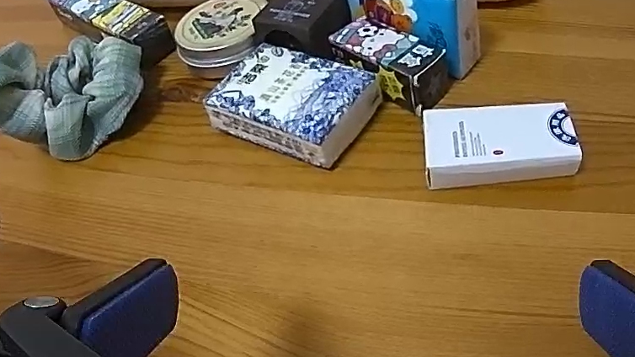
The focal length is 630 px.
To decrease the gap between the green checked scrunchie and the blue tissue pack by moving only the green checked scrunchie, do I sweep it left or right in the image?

right

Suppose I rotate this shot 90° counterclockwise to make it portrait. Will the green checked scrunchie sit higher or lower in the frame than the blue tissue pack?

lower

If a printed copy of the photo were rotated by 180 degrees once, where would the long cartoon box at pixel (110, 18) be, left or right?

right

